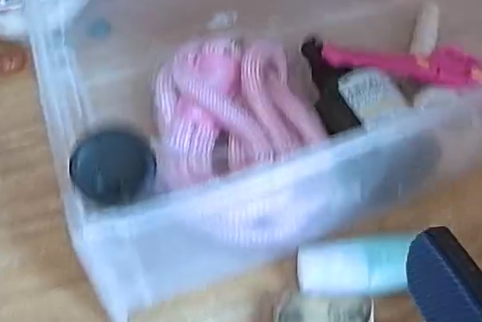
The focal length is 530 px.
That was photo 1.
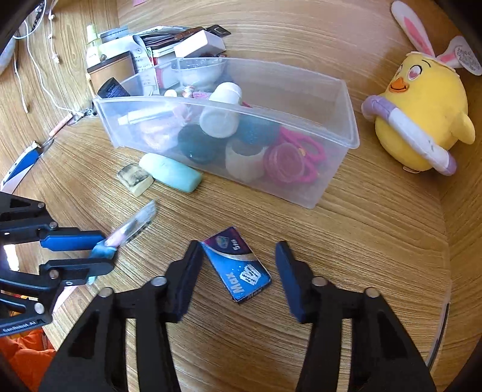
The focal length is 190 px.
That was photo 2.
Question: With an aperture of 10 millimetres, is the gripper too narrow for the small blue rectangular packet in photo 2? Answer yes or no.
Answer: Yes

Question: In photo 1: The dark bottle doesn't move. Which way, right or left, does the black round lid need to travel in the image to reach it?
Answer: Right

